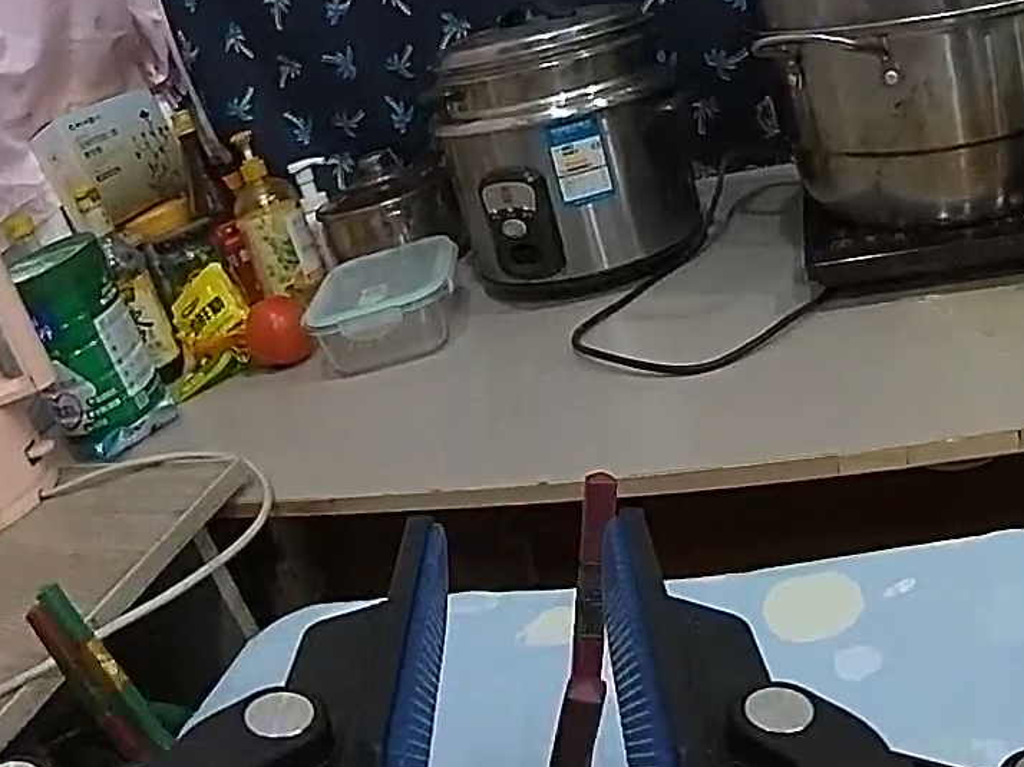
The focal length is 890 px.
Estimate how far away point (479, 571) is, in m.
0.640
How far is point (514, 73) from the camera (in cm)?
79.6
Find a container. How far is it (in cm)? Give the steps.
Location: (385, 310)
Edges: (310, 331), (453, 288)
Apparent size = sqrt((453 - 310)^2 + (331 - 288)^2) = 149 px
Actual size ≈ 13.9 cm
Distance = focal length * actual size / apparent size = 890 * 13.9 / 149 = 83.0 cm
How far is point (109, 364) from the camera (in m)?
0.799
